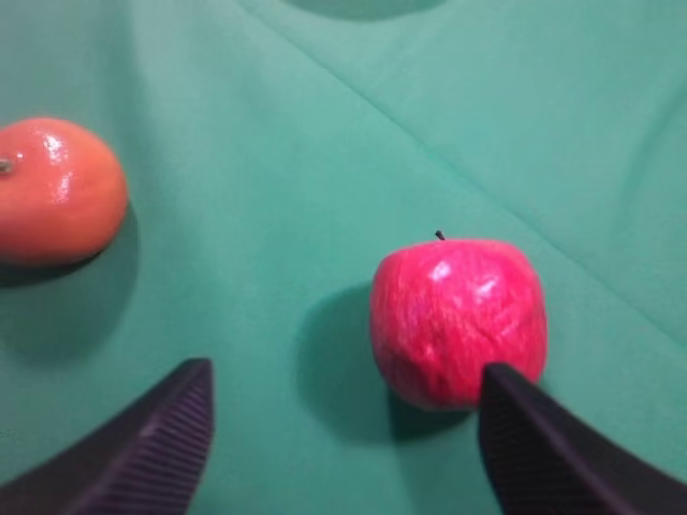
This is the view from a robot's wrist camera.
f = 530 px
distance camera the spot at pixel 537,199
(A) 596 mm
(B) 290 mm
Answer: B
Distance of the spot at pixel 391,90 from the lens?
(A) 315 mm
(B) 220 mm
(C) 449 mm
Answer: A
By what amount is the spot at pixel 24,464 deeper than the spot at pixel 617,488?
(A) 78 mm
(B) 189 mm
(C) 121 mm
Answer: B
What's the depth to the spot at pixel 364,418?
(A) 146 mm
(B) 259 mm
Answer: B
